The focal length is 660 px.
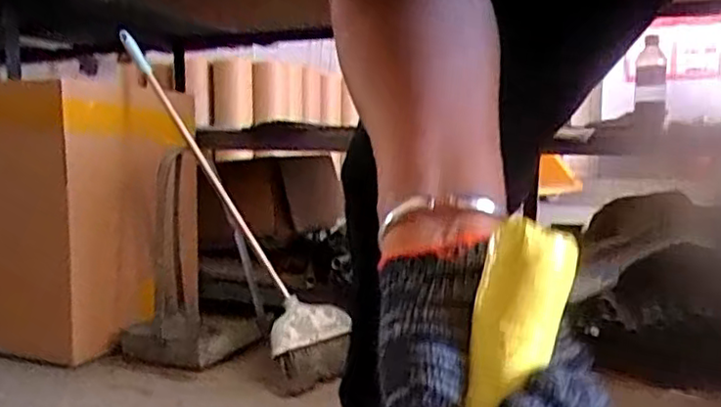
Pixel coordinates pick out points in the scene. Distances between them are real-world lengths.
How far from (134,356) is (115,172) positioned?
387 millimetres

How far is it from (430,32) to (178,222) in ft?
3.998

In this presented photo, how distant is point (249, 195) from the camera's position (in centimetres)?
172.6

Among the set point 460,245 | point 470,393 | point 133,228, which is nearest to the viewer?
point 470,393

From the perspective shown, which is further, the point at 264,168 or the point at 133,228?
the point at 264,168

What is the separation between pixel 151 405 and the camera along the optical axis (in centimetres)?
113.8

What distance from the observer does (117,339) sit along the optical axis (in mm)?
1417

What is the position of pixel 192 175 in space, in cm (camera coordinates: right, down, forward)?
(-40.2, -6.7, 156.4)

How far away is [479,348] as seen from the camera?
10.12 inches

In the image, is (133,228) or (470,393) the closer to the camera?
(470,393)

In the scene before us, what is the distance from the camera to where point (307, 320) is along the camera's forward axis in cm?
131.8

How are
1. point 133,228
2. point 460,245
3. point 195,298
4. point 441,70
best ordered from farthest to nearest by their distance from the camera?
point 195,298 → point 133,228 → point 441,70 → point 460,245

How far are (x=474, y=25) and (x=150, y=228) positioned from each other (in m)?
1.226

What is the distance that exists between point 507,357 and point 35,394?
3.861ft

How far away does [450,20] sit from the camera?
0.364 meters

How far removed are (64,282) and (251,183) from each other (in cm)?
85.0

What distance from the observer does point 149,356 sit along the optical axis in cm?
132.2

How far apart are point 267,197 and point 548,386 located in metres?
1.562

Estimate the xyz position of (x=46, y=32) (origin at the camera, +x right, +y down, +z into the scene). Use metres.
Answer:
(-0.840, -0.457, 1.752)

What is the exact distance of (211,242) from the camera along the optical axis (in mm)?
1726

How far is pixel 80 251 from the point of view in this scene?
129.5 centimetres

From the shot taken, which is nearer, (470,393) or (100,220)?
(470,393)

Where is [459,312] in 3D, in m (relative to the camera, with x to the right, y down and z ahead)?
(0.040, 0.044, 0.264)
